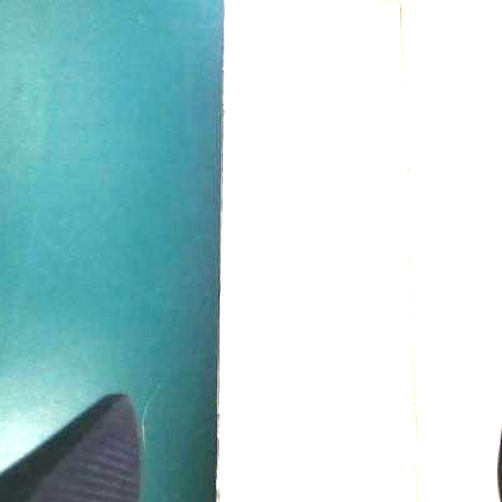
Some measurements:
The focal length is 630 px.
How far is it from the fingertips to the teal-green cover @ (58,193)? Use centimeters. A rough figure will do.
24
